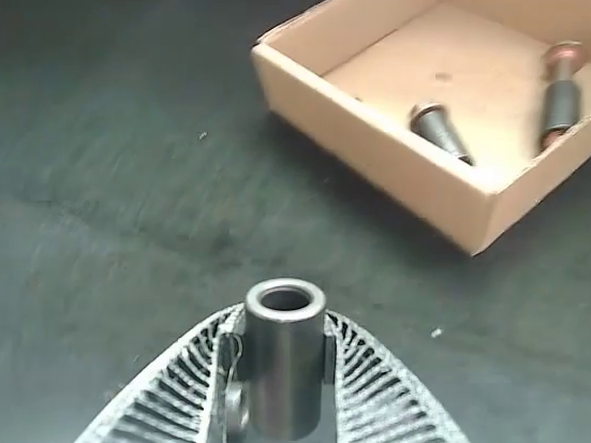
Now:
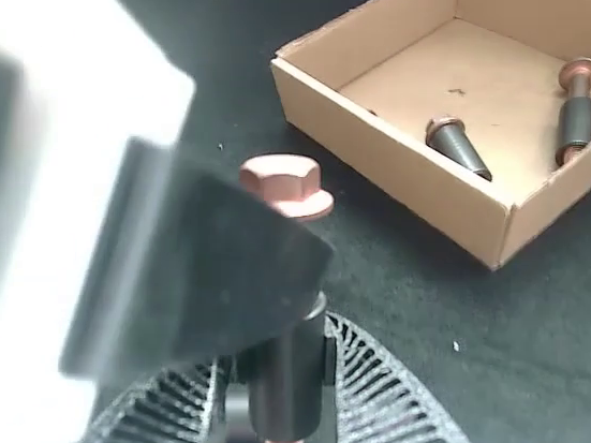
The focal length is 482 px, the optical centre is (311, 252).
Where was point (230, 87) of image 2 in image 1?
[213, 75]
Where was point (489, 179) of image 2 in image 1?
[473, 164]
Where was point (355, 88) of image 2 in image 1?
[341, 73]
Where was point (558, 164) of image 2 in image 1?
[540, 149]
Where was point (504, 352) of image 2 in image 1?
[486, 337]
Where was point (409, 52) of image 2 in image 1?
[394, 36]
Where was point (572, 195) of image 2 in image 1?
[554, 180]
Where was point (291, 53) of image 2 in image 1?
[274, 39]
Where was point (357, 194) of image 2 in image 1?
[341, 182]
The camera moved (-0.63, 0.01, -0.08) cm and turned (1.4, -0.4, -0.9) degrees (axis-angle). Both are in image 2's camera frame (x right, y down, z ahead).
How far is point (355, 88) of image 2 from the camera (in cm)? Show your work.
In image 1: (341, 73)
Lens distortion: small
With the camera's turn undone = (341, 73) rotated by (-1.4, 0.4, 0.9) degrees = (347, 87)
Shift in x = 347 - 355 = -8 px, too small to triangulate
Depth by eye ≈ 31.5 cm
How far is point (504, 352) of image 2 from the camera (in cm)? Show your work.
In image 1: (486, 337)
Lens distortion: small
With the camera's turn undone = (486, 337) rotated by (-1.4, 0.4, 0.9) degrees = (489, 352)
Shift in x = 489 - 504 = -15 px
Pixels from centre = 489 - 311 = 178 px
Depth = (focal length · move right - pixels from centre · move ahead) / shift = (482 · (-0.63) - 178 · (-0.08)) / (-15) = (-303.66 - (-14.24)) / (-15) = -289.42 / (-15) = 19.3 cm
